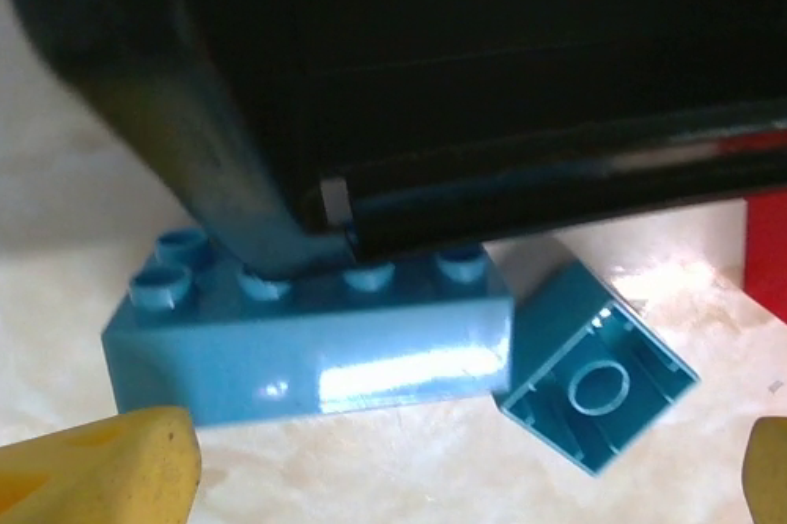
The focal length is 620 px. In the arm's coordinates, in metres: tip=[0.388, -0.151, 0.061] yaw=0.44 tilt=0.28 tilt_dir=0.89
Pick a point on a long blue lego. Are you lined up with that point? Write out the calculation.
Long blue lego: at (314, 346)
Going straight down, the gripper lands at: (453, 391)
Error right in the image: about -0.023 m
Error up in the image: about 0.012 m
Image right, in the arm's axes = (cos(yaw), sin(yaw)) = (cos(0.44), sin(0.44)) = (0.905, 0.426)
Image up, in the arm's axes = (-sin(yaw), cos(yaw)) = (-0.426, 0.905)
Move = error right * image right + error up * image up = -0.023 * (0.905, 0.426) + 0.012 * (-0.426, 0.905) = (-0.026, 0.001) m
Target = tip + move = (0.388, -0.151) + (-0.026, 0.001) = (0.362, -0.150) m
Length of the move = sqrt((-0.026)^2 + 0.001^2) = 0.026 m
Lined up (within 0.02 m)? 0.026 >= 0.02, so no
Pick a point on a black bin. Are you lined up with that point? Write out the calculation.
Black bin: at (603, 24)
Going straight down, the gripper lands at: (453, 391)
Error right in the image: about 0.035 m
Error up in the image: about 0.060 m
Image right, in the arm's axes = (cos(yaw), sin(yaw)) = (cos(0.44), sin(0.44)) = (0.905, 0.426)
Image up, in the arm's axes = (-sin(yaw), cos(yaw)) = (-0.426, 0.905)
Move = error right * image right + error up * image up = 0.035 * (0.905, 0.426) + 0.060 * (-0.426, 0.905) = (0.006, 0.069) m
Target = tip + move = (0.388, -0.151) + (0.006, 0.069) = (0.394, -0.082) m
Length of the move = sqrt(0.006^2 + 0.069^2) = 0.069 m
Lined up (within 0.02 m)? 0.069 >= 0.02, so no
